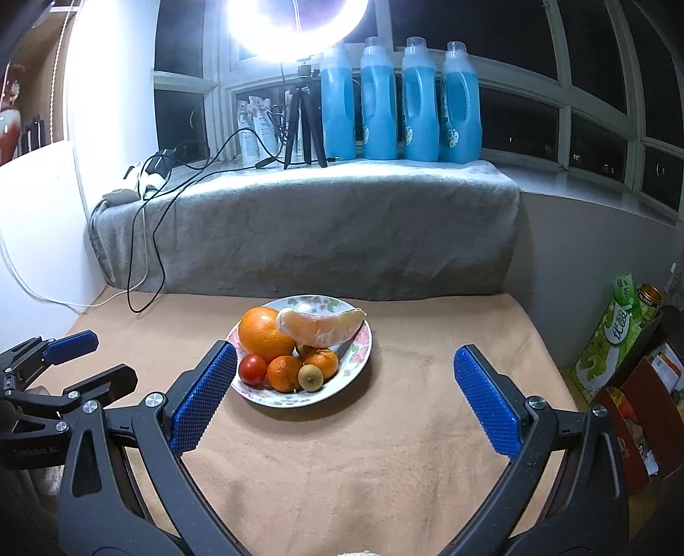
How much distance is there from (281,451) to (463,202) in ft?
1.153

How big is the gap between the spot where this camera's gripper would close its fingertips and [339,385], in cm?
13.1

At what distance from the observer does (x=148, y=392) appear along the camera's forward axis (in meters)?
0.242

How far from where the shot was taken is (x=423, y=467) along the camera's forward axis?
17.4 cm

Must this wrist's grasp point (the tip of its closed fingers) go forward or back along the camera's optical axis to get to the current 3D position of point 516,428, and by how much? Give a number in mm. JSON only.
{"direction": "back", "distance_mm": 73}

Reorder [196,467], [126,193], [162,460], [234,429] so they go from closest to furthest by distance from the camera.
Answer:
[162,460], [196,467], [234,429], [126,193]

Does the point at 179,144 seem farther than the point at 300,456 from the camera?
Yes

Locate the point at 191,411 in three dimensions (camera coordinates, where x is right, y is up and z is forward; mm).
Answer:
(-50, -46, 66)

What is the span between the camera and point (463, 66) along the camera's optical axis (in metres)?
0.401

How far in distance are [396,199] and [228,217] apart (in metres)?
0.236

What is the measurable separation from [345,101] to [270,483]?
0.627 m

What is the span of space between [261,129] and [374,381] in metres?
0.791

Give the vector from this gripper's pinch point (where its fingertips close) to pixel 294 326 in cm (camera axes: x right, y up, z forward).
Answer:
(-5.0, -1.8, 12.1)

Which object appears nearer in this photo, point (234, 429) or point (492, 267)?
point (234, 429)

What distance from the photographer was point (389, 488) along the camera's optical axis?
0.160m

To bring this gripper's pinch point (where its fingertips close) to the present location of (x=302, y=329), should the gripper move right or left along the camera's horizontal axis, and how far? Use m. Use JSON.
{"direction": "left", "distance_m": 0.043}

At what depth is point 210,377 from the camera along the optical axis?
0.082m

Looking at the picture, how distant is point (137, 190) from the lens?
36.2 cm

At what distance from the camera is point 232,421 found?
22.5 cm

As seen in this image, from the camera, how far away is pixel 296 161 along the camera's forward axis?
1.636 feet

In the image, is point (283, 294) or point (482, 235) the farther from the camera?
point (283, 294)

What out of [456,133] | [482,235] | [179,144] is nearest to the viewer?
[482,235]

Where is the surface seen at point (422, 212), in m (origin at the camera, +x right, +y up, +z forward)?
(0.101, 0.075, 0.326)

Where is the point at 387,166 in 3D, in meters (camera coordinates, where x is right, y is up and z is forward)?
(0.063, 0.148, 0.353)

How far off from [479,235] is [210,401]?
35.2cm

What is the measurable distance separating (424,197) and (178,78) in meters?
0.914

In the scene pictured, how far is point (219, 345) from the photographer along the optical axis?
0.098 m
